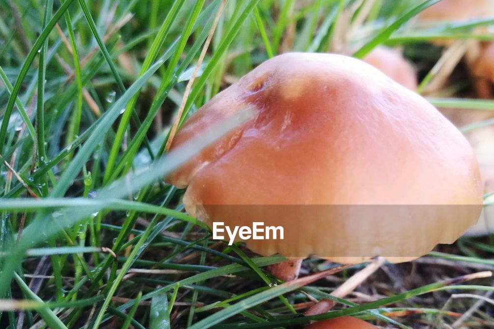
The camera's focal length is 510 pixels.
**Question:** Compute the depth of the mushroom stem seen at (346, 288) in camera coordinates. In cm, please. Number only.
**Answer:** 8.2

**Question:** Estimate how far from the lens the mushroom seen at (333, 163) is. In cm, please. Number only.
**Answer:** 6.1

